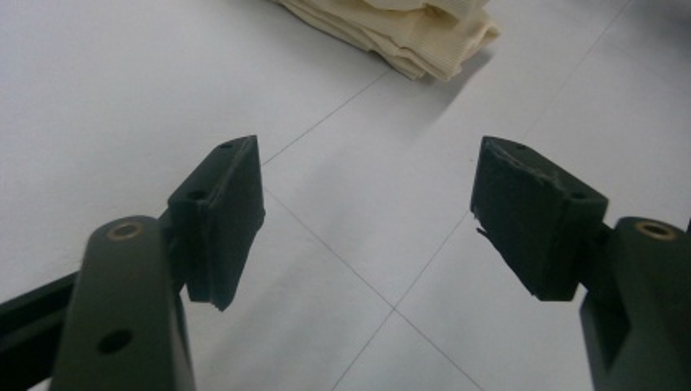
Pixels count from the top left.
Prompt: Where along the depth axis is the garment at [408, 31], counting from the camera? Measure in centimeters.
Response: 21.7 cm

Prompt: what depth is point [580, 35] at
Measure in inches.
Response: 11.7 in

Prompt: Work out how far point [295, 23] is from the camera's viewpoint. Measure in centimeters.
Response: 23.4 cm

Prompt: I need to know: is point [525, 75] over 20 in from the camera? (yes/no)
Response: No

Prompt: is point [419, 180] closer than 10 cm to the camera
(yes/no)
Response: No

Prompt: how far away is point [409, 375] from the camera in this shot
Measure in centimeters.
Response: 14.6 cm

